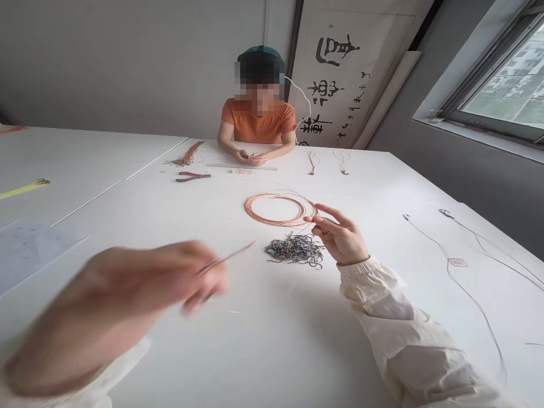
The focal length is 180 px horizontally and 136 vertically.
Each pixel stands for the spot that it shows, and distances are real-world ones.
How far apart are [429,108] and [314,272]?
4.951ft

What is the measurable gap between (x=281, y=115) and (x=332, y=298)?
1.008 m

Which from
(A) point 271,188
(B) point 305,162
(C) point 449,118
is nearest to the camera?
(A) point 271,188

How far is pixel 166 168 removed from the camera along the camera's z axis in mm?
712

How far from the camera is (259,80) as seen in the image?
0.710m

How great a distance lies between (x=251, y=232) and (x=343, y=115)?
70.07 inches

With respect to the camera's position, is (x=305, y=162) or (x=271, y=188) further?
(x=305, y=162)

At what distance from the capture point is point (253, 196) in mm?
580

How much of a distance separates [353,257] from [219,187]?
50.0 centimetres

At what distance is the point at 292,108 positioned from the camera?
0.877 meters

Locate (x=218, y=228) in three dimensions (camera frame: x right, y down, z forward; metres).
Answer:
(-0.147, 0.088, 0.488)

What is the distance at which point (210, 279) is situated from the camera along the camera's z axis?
0.095m

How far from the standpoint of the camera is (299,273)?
1.246 feet

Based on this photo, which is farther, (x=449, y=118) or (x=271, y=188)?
(x=449, y=118)

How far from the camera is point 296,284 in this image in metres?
0.358

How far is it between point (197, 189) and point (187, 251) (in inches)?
21.42

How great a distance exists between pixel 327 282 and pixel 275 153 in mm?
725

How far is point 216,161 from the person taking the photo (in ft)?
2.615

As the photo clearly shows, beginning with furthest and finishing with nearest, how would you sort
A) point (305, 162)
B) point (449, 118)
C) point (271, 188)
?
point (449, 118), point (305, 162), point (271, 188)

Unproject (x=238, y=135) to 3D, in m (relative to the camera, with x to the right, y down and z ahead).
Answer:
(-0.194, -0.521, 1.013)

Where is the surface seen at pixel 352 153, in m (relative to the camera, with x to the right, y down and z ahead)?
(0.456, -0.383, 1.024)

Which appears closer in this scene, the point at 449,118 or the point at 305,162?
the point at 305,162

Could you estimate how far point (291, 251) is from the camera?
0.420 meters
